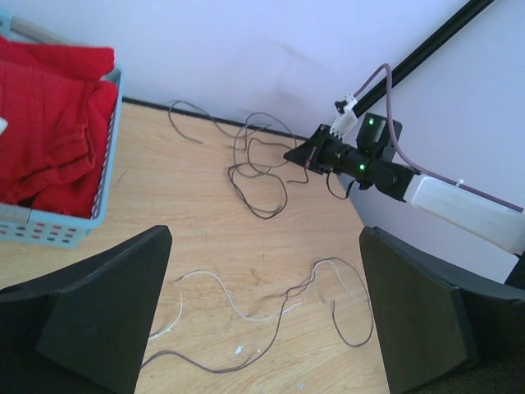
Relative to my fingertips, how far to the side is the red cloth at [57, 104]? Give it in millimetres. Leave out the unit. Positive means left. 259
Relative to my fingertips, how far to the side is the light blue basket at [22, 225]? Give it in millimetres. Leave out the unit. Use signs: + is left. 238
distance camera the red cloth at [57, 104]
Give it in millimetres. Leave out the unit. 412
